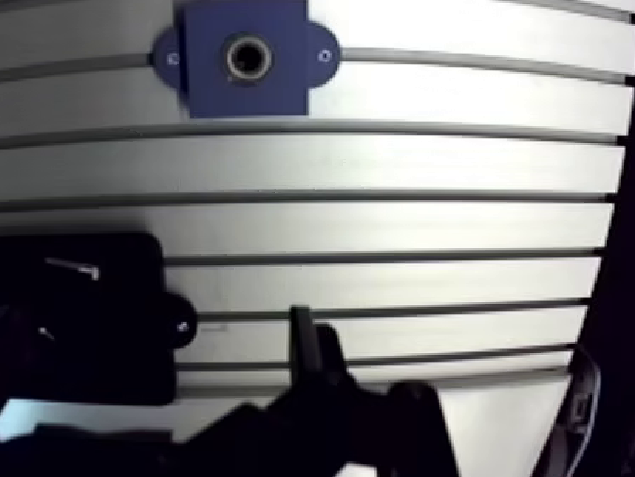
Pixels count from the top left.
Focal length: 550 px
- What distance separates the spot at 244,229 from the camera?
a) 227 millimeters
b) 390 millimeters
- b
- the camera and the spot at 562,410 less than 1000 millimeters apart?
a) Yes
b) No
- a
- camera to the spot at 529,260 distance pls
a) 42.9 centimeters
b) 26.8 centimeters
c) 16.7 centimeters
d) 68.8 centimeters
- a
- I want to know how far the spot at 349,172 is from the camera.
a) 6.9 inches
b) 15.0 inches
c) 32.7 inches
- b
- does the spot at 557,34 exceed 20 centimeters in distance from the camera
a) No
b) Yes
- b
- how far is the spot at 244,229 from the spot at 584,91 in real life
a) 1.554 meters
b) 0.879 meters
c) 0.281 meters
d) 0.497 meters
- c
